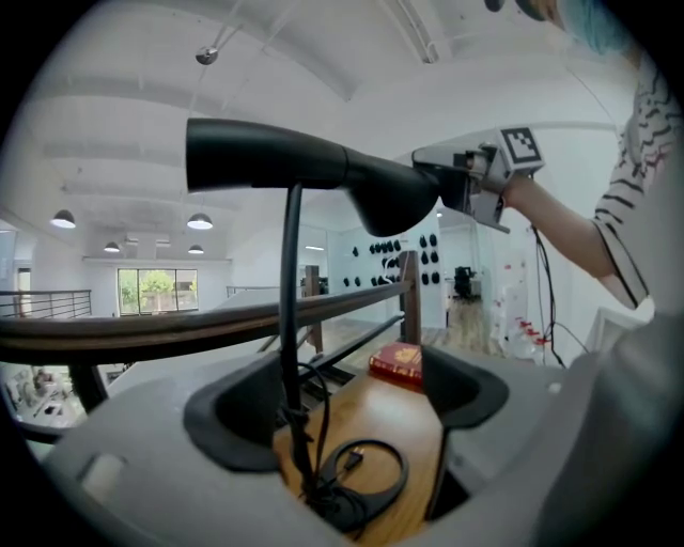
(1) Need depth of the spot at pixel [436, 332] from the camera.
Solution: Around 2.85 meters.
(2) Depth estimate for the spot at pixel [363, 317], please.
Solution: Around 4.06 meters.
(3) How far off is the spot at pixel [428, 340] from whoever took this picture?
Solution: Around 2.57 meters.
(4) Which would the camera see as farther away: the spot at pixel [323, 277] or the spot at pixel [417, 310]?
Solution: The spot at pixel [323, 277].
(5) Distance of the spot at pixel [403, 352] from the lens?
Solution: Around 0.58 meters.
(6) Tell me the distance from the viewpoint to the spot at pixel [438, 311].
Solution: Around 3.06 meters.
